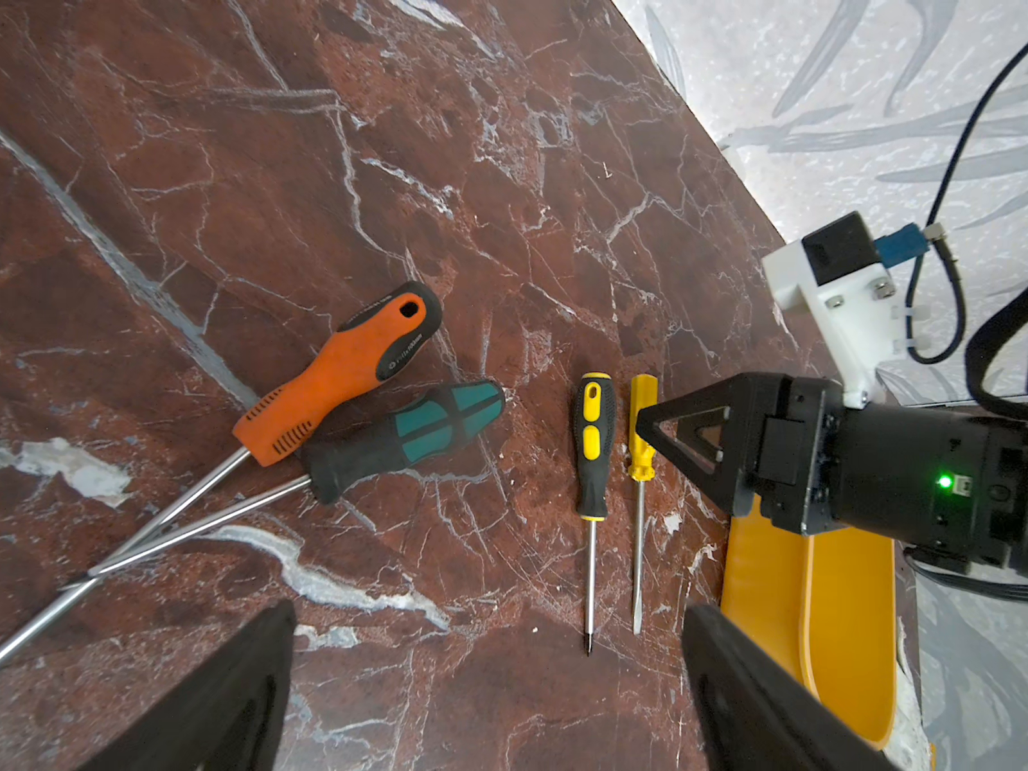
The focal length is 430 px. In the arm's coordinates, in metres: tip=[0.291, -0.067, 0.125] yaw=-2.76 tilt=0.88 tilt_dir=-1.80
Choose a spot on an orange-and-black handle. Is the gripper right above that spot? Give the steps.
Orange-and-black handle: at (374, 344)
Spot straight below the gripper: (335, 558)
Error right in the image ≈ 0.002 m
Error up in the image ≈ 0.082 m
Image right, in the arm's axes = (cos(yaw), sin(yaw)) = (cos(-2.76), sin(-2.76)) = (-0.928, -0.372)
Image up, in the arm's axes = (-sin(yaw), cos(yaw)) = (0.372, -0.928)
Move = error right * image right + error up * image up = 0.002 * (-0.928, -0.372) + 0.082 * (0.372, -0.928) = (0.029, -0.077) m
New position = tip + move = (0.291, -0.067) + (0.029, -0.077) = (0.320, -0.144) m
Length of the move = sqrt(0.029^2 + (-0.077)^2) = 0.082 m
Lined up (within 0.02 m)? 0.082 >= 0.02, so no
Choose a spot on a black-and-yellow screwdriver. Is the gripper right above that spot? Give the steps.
Black-and-yellow screwdriver: at (597, 397)
Spot straight below the gripper: (335, 558)
Error right in the image ≈ 0.143 m
Error up in the image ≈ 0.077 m
Image right, in the arm's axes = (cos(yaw), sin(yaw)) = (cos(-2.76), sin(-2.76)) = (-0.928, -0.372)
Image up, in the arm's axes = (-sin(yaw), cos(yaw)) = (0.372, -0.928)
Move = error right * image right + error up * image up = 0.143 * (-0.928, -0.372) + 0.077 * (0.372, -0.928) = (-0.104, -0.125) m
New position = tip + move = (0.291, -0.067) + (-0.104, -0.125) = (0.187, -0.192) m
Length of the move = sqrt((-0.104)^2 + (-0.125)^2) = 0.163 m
Lined up (within 0.02 m)? 0.163 >= 0.02, so no
